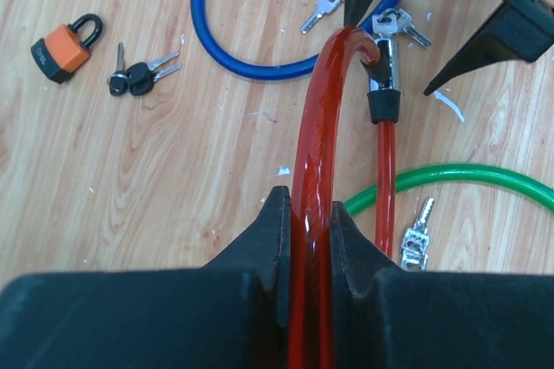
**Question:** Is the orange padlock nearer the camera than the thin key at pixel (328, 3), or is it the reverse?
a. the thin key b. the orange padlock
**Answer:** a.

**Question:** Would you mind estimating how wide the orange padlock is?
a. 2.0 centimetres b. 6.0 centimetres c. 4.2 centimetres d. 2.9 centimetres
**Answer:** c.

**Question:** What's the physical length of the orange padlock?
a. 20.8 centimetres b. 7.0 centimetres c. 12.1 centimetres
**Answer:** b.

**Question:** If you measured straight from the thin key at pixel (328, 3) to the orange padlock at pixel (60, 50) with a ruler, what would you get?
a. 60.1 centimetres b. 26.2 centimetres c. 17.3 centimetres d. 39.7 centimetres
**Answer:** b.

